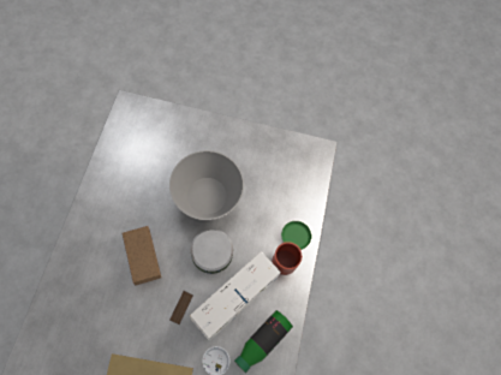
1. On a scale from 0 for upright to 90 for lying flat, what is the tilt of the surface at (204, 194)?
90 degrees.
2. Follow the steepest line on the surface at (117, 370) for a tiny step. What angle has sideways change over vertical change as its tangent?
90 degrees.
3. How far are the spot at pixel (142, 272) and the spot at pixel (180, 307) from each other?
10.1 centimeters.
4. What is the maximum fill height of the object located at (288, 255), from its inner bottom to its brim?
5.3 centimeters.
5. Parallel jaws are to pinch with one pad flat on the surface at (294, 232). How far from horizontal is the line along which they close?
89 degrees.
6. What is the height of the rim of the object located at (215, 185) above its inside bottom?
6.6 centimeters.
